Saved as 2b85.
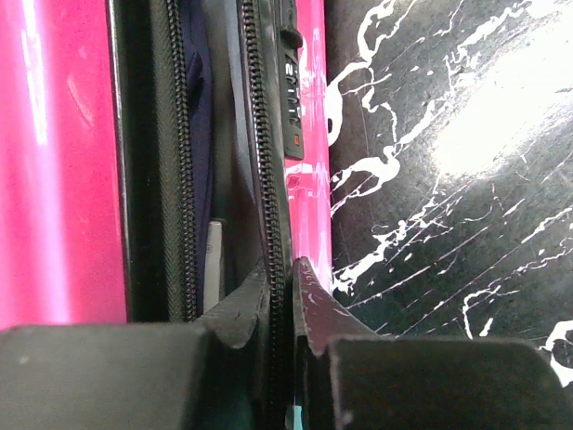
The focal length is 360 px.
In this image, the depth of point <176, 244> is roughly 12.2 cm.
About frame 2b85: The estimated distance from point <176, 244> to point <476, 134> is 15.3 cm.
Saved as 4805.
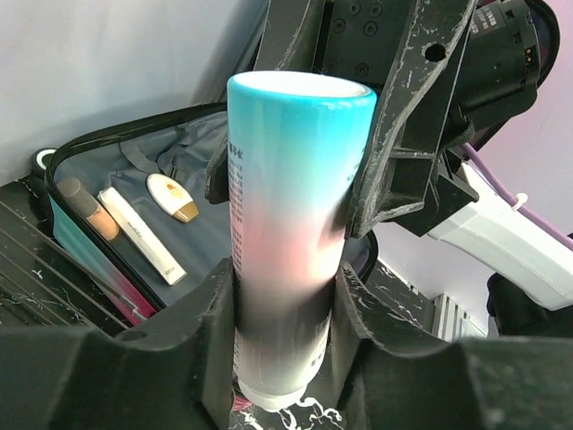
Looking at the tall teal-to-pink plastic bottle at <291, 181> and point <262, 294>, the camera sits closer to the tall teal-to-pink plastic bottle at <291, 181>.
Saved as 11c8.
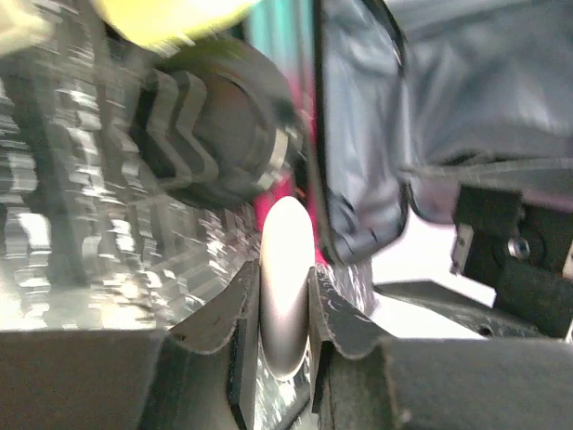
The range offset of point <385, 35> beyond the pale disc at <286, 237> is 57.4 cm.
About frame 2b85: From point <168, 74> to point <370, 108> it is 12.4 cm.
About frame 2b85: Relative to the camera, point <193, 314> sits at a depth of 12.5 cm.
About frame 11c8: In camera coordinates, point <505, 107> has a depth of 72.3 cm.
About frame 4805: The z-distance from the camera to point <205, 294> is 10.2 cm.
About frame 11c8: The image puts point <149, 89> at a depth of 29.7 cm.
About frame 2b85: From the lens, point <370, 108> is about 20.2 cm away.
